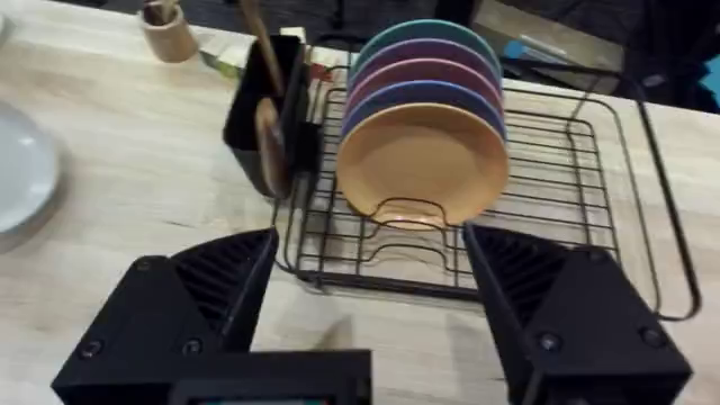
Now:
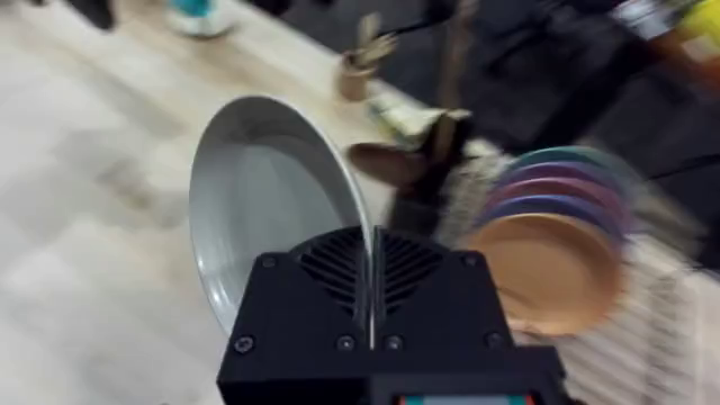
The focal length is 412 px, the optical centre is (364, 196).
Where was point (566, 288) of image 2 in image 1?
[457, 172]
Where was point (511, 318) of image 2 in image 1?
[420, 222]
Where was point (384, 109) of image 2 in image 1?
[219, 53]
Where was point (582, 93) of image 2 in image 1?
out of view
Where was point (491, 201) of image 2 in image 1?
[347, 113]
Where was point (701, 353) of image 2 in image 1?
[619, 174]
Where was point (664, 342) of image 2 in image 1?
[582, 179]
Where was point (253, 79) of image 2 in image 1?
[58, 76]
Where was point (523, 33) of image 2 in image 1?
out of view
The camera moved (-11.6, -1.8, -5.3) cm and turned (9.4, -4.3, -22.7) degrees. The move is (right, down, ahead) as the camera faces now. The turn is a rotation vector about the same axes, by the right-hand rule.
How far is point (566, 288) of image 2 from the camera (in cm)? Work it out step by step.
Same point in image 1: (457, 172)
Lens distortion: small
Corrected for the turn = (457, 172) rotated by (-9.4, 4.3, 22.7) degrees = (479, 284)
Shift in x = 479 − 566 = -87 px
Pixels from centre = 479 − 364 = 115 px
Depth = (focal length × move right − pixels from centre × move ahead) / shift = (412 × (-11.6) − 115 × (-5.3)) / (-87) = (-4779.2 − (-609.5)) / (-87) = -4169.7 / (-87) = 47.9 cm
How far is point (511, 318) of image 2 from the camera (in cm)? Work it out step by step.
Same point in image 1: (420, 222)
Lens distortion: small
Corrected for the turn = (420, 222) rotated by (-9.4, 4.3, 22.7) degrees = (425, 317)
Shift in x = 425 − 511 = -86 px
Pixels from centre = 425 − 364 = 61 px
Depth = (focal length × move right − pixels from centre × move ahead) / shift = (412 × (-11.6) − 61 × (-5.3)) / (-86) = (-4779.2 − (-323.3)) / (-86) = -4455.9 / (-86) = 51.8 cm
